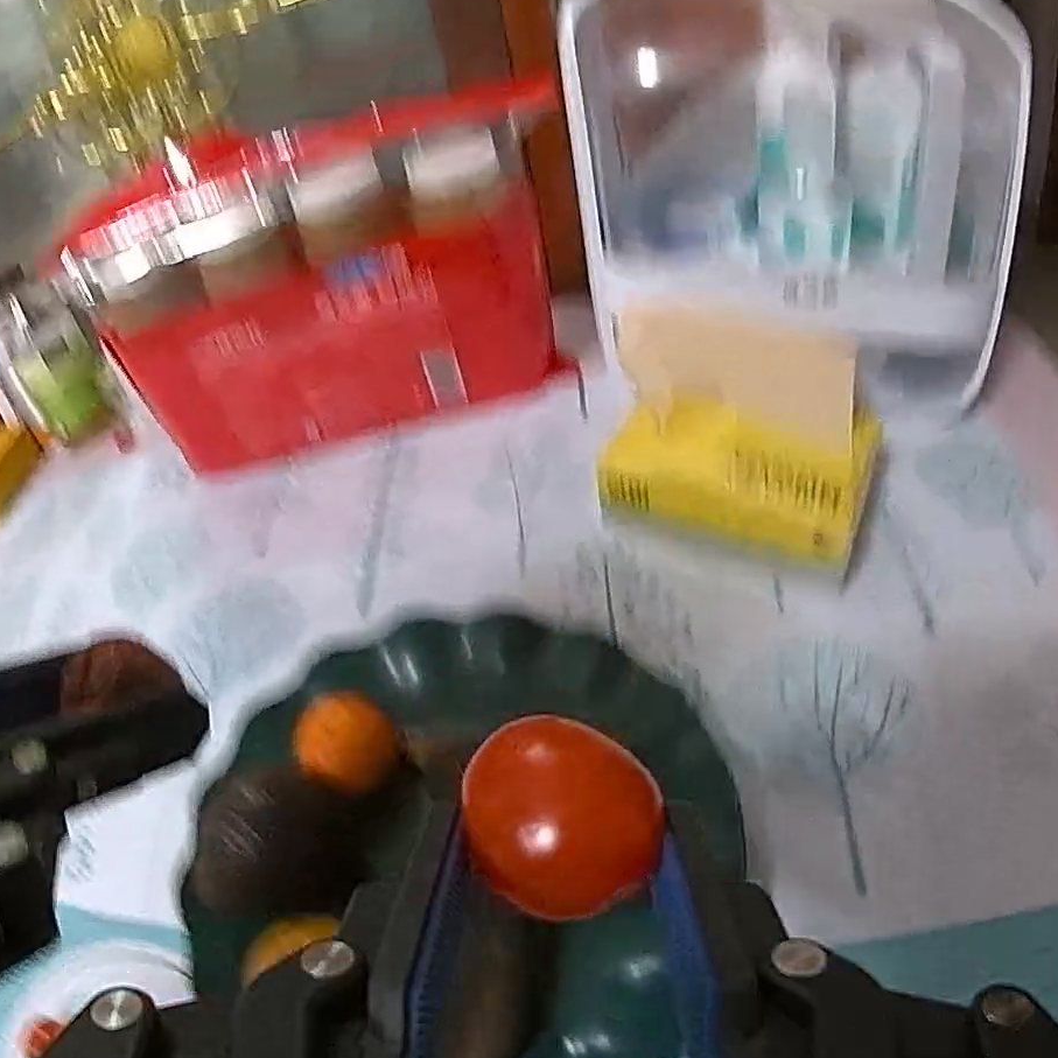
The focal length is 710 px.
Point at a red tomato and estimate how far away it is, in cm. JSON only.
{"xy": [566, 826], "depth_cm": 10.5}
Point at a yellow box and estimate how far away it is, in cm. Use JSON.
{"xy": [695, 463], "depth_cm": 33.4}
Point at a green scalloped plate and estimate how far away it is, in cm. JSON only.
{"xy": [604, 1042], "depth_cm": 22.5}
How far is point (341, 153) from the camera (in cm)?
32.0
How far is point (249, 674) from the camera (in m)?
0.37
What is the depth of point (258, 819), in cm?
24.9
